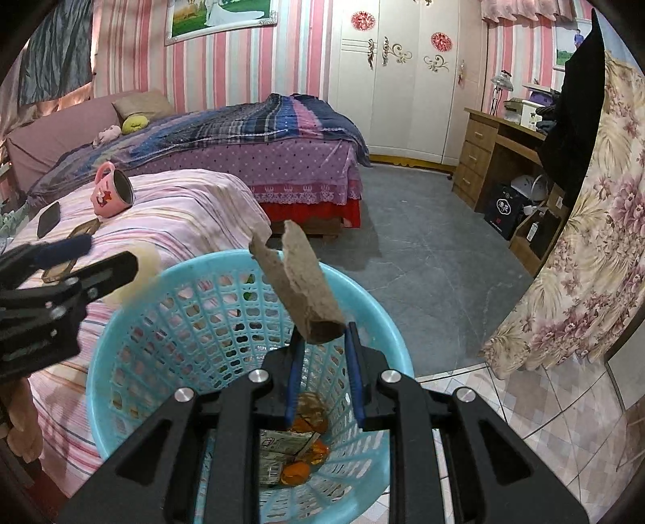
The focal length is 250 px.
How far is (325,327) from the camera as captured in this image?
3.83 inches

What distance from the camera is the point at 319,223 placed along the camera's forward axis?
1056mm

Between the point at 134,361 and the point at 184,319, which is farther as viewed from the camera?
the point at 184,319

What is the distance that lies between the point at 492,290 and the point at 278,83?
2726 mm

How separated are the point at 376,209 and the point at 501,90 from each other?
1.712 meters

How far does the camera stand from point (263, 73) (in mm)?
2054

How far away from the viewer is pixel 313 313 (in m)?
0.093

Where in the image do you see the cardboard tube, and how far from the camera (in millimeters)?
(298, 282), 97 millimeters

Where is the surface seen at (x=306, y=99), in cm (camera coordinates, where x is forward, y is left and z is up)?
(201.3, 15.6, 159.3)

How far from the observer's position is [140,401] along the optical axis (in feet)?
0.516

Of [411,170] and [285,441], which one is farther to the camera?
[411,170]

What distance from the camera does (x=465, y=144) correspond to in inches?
62.04

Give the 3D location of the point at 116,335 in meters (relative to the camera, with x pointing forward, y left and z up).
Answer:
(0.151, 0.178, -0.061)

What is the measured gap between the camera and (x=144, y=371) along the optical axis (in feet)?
0.589

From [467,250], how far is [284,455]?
4.202ft

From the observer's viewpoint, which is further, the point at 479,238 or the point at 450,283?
the point at 479,238

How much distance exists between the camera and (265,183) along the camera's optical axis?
89.4 centimetres

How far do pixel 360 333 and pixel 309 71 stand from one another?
2.862 m
